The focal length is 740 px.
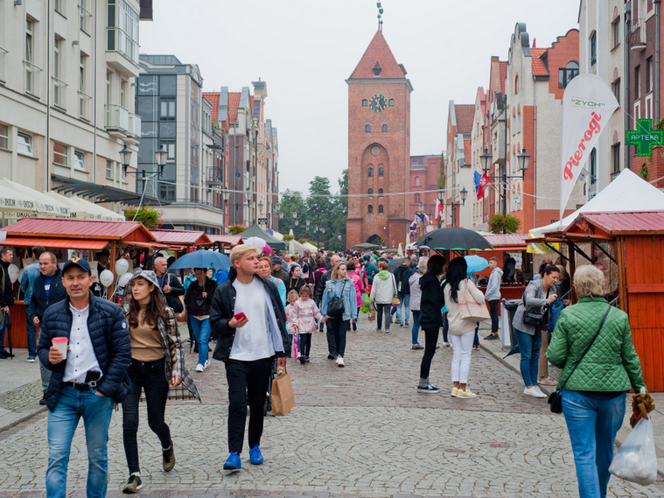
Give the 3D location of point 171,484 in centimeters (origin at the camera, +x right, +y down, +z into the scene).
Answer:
(-123, 181, 570)

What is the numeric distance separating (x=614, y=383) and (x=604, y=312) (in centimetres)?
45

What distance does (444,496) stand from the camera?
5.43 meters

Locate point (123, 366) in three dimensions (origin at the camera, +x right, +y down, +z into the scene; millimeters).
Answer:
(-1338, 753, 4772)

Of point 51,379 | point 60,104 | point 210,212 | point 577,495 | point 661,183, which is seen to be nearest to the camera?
point 51,379

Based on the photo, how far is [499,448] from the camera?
6899 mm

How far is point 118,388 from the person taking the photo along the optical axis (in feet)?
15.5

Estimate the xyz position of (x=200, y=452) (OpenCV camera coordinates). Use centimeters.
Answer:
(-118, 184, 669)

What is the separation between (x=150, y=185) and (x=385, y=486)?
1865 inches

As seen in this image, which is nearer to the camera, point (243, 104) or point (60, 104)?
point (60, 104)

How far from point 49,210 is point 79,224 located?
188 centimetres

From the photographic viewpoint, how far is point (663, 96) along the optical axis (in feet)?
68.3

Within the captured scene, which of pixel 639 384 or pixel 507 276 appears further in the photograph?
pixel 507 276

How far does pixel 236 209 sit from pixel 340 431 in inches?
2167

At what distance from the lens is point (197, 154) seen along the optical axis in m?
54.2

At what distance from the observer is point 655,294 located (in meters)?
9.75

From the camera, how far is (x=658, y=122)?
56.0 feet

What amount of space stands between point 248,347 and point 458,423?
306cm

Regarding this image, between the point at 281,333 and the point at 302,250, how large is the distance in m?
45.7

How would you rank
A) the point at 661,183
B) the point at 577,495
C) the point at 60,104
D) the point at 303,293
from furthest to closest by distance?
1. the point at 60,104
2. the point at 661,183
3. the point at 303,293
4. the point at 577,495

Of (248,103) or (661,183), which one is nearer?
(661,183)

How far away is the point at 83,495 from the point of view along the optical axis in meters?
5.46

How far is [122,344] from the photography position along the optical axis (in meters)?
4.76
